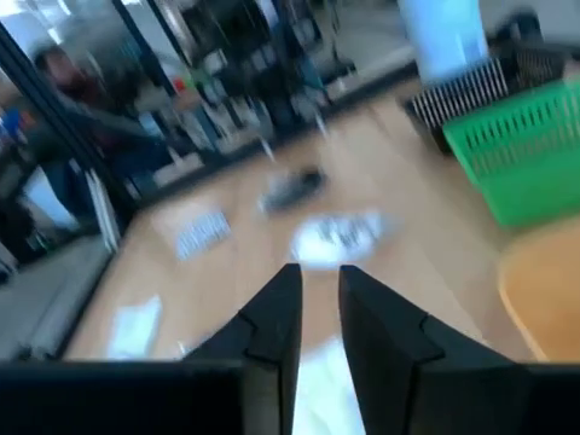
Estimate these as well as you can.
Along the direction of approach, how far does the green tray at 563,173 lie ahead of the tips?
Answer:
Roughly 17.8 centimetres.
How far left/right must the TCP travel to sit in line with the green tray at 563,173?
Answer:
It's 18.8 centimetres to the right.
